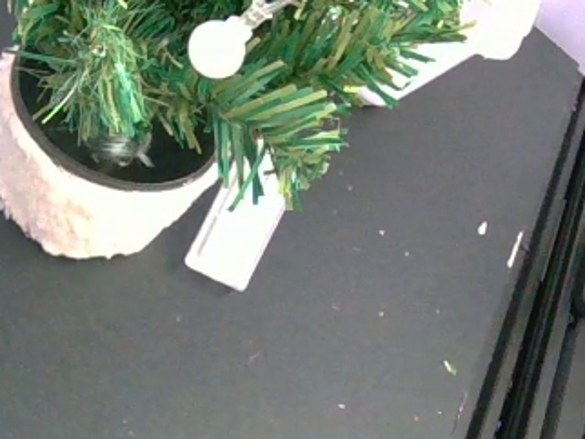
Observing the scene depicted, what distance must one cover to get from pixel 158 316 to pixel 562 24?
64.9cm

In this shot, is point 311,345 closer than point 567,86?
Yes

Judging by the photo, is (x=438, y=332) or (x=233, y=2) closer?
(x=233, y=2)

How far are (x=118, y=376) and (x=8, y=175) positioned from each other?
0.326 feet

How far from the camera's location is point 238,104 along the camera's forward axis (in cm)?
21.3

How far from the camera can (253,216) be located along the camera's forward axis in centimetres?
36.6

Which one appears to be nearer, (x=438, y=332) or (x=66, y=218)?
(x=66, y=218)

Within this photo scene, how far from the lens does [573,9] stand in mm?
799

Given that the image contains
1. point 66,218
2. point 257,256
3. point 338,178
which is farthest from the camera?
point 338,178

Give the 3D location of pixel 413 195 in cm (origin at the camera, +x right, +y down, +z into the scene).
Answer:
(8.2, -1.6, 49.4)

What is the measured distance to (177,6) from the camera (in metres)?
0.206

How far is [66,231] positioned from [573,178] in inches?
18.44

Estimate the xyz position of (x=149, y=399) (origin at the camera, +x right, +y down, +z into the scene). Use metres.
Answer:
(-0.064, 0.081, 0.315)

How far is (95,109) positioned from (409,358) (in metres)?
0.273

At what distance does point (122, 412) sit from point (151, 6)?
18.1 cm

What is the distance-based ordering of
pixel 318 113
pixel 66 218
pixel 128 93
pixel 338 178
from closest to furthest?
pixel 128 93 < pixel 318 113 < pixel 66 218 < pixel 338 178

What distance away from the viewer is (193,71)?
21.3 cm

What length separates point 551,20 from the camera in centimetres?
81.3

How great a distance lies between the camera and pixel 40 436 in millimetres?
282

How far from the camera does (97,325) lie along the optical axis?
322 millimetres

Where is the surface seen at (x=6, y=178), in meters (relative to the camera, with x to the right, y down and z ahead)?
(-0.121, -0.017, 0.298)

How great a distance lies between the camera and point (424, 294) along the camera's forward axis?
0.443 metres

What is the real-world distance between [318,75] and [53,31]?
0.076 metres
